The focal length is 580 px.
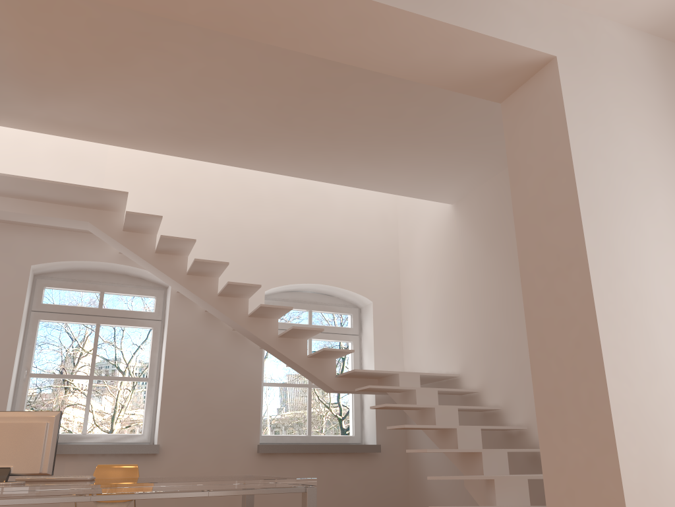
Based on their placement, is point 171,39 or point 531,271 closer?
point 531,271

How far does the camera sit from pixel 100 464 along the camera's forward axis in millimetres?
5278

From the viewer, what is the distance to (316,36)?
3097 millimetres

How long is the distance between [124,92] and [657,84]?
3.56m

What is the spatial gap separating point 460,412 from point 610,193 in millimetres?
3141

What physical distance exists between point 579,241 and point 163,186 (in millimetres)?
4621

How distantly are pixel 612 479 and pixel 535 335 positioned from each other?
0.81 meters

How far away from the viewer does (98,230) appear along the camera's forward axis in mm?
5272

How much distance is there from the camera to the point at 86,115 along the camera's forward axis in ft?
14.8

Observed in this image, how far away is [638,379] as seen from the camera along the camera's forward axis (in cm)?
276

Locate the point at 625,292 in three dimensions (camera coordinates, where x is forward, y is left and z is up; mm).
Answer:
(2904, -1433, -192)

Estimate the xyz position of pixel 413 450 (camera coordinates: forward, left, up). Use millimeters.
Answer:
(4181, -545, -1407)

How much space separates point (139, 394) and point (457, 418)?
4.47 metres

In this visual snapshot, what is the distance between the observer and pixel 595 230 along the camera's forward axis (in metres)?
2.95

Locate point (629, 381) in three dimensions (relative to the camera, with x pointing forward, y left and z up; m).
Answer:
(2.73, -1.36, -0.60)

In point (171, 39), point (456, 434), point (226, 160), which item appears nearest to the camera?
point (171, 39)

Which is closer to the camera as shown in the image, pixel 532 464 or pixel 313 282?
pixel 532 464

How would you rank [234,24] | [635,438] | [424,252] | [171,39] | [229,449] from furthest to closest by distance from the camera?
[424,252]
[229,449]
[171,39]
[234,24]
[635,438]

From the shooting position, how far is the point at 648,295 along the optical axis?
2960 mm

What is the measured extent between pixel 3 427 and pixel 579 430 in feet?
10.7

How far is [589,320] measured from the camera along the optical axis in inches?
111

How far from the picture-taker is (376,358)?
6.65m

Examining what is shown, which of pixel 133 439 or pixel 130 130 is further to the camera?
pixel 133 439
